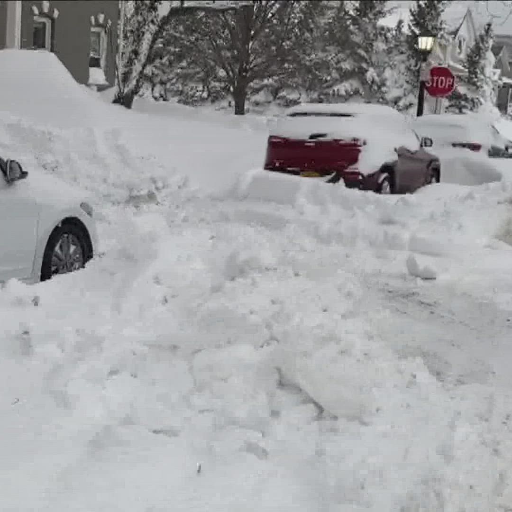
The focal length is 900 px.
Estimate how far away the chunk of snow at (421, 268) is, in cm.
823.4
